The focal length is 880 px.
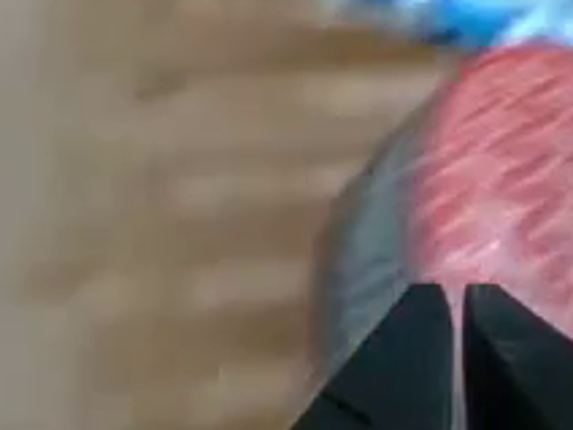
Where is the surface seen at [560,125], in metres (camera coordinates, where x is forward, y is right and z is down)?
(0.170, 0.054, -0.018)

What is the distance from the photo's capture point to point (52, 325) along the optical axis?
1.226 ft

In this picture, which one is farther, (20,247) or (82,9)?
(82,9)

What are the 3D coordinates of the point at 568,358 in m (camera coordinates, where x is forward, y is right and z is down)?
(0.081, 0.027, 0.013)

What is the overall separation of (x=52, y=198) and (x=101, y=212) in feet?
0.068

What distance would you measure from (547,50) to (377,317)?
0.068m

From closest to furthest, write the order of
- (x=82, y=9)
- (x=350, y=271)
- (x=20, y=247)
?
(x=350, y=271), (x=20, y=247), (x=82, y=9)

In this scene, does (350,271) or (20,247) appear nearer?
(350,271)

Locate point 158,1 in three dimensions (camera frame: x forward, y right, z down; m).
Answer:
(0.439, -0.062, -0.105)

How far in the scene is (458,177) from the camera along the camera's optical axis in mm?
157

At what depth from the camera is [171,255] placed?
1.307ft

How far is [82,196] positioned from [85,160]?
0.017m

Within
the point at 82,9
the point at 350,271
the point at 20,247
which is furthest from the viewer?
the point at 82,9

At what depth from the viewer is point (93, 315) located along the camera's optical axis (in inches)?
14.96

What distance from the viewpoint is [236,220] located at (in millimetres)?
413

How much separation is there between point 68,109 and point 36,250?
0.219ft

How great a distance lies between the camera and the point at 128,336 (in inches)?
14.99

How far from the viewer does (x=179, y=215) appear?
405 mm

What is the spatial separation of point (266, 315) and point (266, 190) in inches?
2.36

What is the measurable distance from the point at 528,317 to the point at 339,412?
29 millimetres

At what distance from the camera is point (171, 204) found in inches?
15.99

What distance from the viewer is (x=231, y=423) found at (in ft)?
1.250
